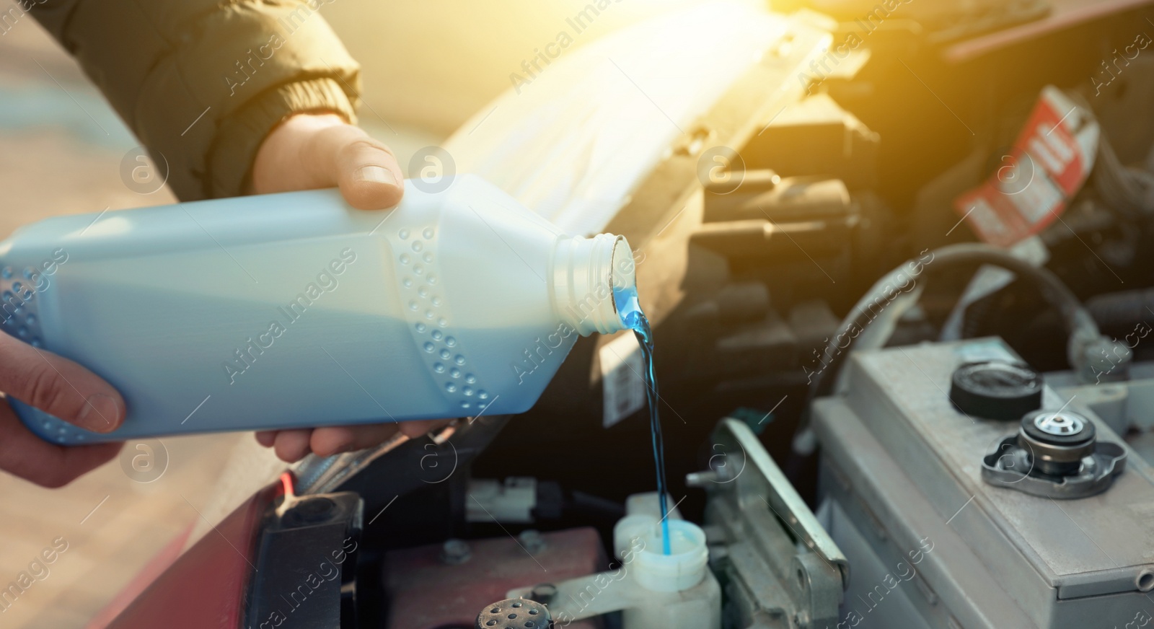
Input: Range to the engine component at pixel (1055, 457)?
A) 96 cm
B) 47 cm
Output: B
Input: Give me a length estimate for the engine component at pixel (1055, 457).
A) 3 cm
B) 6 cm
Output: B
